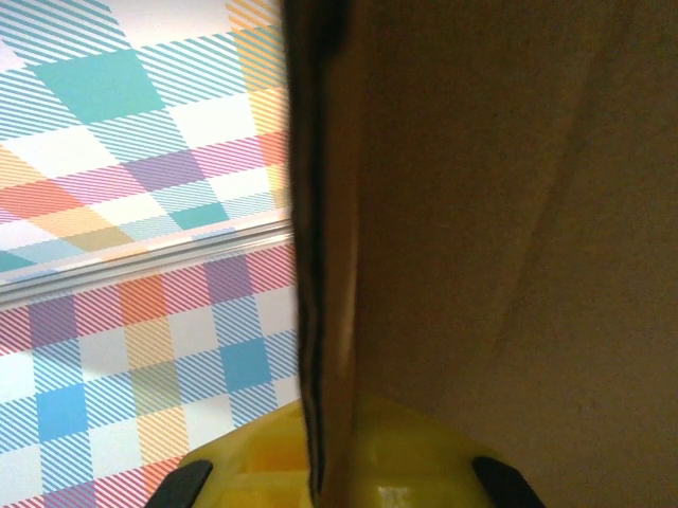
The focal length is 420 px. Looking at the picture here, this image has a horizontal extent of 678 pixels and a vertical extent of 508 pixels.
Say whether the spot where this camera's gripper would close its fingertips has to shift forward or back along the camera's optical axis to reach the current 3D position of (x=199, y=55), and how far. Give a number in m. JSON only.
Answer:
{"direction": "forward", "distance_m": 0.294}

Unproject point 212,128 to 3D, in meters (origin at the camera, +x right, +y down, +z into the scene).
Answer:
(-0.147, -0.153, 0.501)

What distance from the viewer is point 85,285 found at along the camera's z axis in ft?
2.717

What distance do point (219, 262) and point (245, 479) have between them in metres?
0.828

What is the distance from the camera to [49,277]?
80.7 cm

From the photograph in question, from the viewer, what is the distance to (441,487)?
0.058 metres

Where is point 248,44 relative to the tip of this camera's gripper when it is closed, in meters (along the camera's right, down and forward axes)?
(-0.082, -0.233, 0.296)

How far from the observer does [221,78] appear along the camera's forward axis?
1.388 ft

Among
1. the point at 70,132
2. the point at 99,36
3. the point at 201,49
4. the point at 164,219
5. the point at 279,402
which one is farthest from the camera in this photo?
the point at 279,402

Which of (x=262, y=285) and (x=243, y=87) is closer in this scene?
(x=243, y=87)

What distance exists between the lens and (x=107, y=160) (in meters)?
0.506

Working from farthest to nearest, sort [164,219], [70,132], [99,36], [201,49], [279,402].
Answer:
1. [279,402]
2. [164,219]
3. [70,132]
4. [201,49]
5. [99,36]

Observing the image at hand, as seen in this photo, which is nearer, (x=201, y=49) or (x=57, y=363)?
(x=201, y=49)

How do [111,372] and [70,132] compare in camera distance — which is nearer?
[70,132]

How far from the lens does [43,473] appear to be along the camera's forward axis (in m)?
0.746

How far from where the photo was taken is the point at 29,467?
29.43 inches

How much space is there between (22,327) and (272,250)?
1.671ft

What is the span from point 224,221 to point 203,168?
0.688 ft

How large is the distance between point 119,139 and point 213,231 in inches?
13.85

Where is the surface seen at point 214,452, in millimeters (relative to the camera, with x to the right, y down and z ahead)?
(-19, 31, 66)

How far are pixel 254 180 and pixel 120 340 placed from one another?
437mm

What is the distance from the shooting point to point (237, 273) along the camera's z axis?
854mm

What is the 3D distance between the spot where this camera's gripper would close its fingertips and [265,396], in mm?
752

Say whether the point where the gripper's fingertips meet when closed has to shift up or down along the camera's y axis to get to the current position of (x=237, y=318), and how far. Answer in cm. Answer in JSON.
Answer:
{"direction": "down", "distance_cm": 9.0}

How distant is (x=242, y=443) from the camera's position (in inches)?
2.72

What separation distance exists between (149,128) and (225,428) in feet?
1.837

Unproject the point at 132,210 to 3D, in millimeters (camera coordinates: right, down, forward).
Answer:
(-314, -71, 646)
